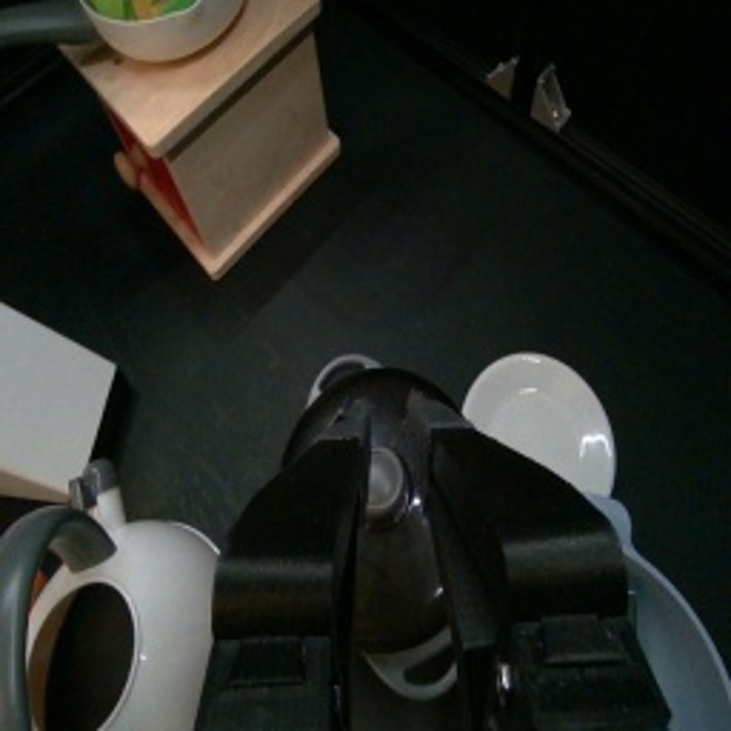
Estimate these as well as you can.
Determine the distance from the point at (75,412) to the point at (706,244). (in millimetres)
428 mm.
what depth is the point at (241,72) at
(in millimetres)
279 mm.
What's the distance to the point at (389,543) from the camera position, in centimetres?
20.2 cm.
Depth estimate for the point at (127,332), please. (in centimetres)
34.0 cm.
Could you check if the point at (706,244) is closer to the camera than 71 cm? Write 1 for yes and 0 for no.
1
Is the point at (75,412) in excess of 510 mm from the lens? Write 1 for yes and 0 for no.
0
